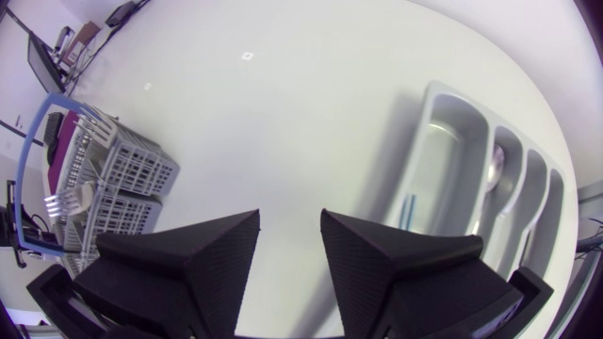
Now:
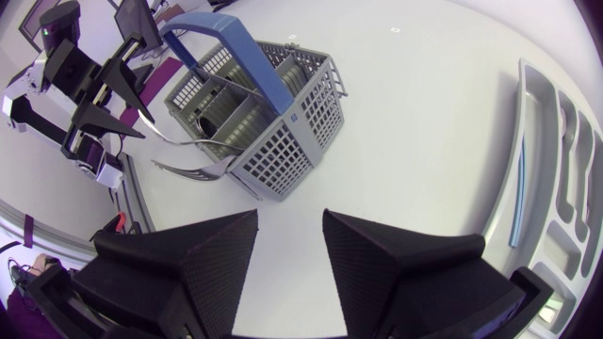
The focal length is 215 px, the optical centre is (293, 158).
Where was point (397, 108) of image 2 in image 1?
[223, 193]
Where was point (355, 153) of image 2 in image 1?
hidden
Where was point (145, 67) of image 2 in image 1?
[56, 116]
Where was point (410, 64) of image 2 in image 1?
[248, 116]
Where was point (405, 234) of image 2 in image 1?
on the gripper
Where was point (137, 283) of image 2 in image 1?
on the gripper
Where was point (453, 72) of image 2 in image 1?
[309, 118]
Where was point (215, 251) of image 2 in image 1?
on the gripper
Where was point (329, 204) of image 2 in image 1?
hidden
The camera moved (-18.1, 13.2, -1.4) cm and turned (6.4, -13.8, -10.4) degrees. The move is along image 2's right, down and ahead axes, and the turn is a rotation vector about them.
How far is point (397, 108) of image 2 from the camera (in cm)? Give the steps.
Same point in image 1: (223, 193)
Lens distortion: too large to triangulate
Estimated depth ≈ 27.4 cm
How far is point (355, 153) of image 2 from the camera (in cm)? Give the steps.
Same point in image 1: hidden, so can't triangulate
Estimated depth ≈ 26.9 cm
